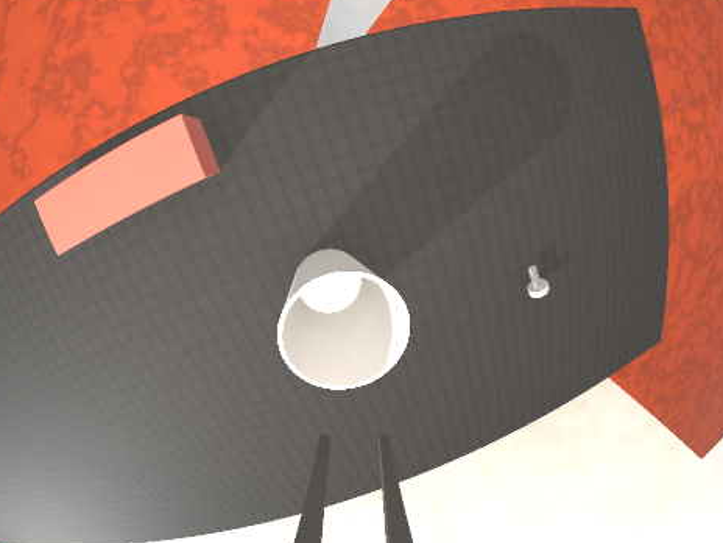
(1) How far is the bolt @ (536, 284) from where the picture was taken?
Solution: 378 millimetres.
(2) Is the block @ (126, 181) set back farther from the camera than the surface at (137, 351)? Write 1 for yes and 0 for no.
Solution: 0
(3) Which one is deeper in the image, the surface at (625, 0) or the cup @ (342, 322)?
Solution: The surface at (625, 0).
